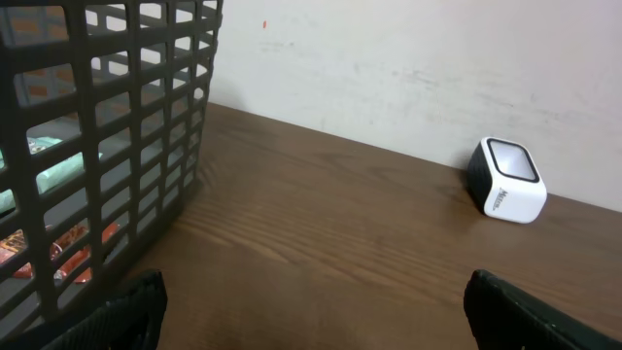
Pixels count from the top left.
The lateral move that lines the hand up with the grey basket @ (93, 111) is 108 millimeters to the left.
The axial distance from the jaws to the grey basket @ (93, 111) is 82 millimeters.
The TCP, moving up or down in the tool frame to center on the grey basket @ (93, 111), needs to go 32 millimeters up.
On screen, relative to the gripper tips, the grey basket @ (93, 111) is higher.
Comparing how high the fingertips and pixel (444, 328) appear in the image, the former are higher.
